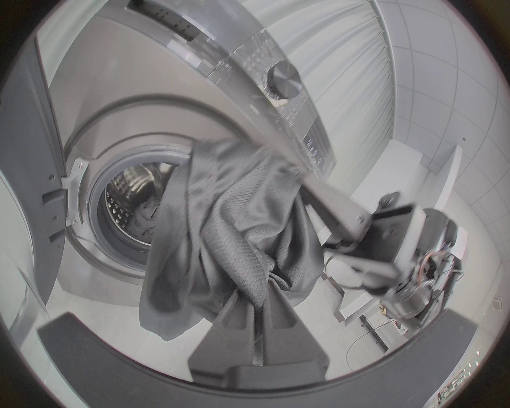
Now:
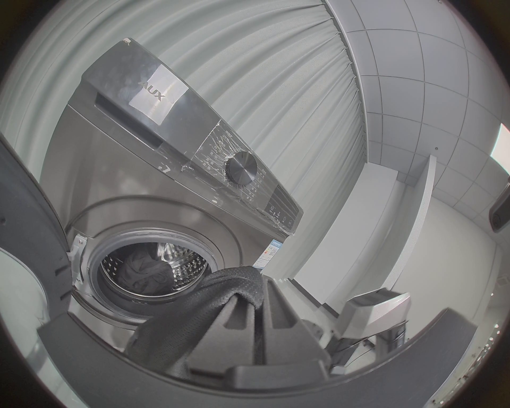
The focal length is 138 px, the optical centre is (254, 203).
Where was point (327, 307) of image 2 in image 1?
[333, 282]
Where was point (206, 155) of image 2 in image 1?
[247, 55]
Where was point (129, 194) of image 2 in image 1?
[147, 93]
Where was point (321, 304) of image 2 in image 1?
[327, 277]
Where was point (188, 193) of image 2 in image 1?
[220, 97]
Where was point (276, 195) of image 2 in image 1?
[315, 129]
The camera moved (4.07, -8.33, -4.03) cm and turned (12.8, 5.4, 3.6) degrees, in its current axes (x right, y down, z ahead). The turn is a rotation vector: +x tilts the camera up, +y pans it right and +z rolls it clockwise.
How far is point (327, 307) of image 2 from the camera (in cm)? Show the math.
Same point in image 1: (333, 282)
Lens distortion: too large to triangulate
Estimated depth: about 187.4 cm
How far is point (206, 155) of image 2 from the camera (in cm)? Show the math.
Same point in image 1: (247, 55)
Lens distortion: too large to triangulate
Estimated depth: about 20.1 cm
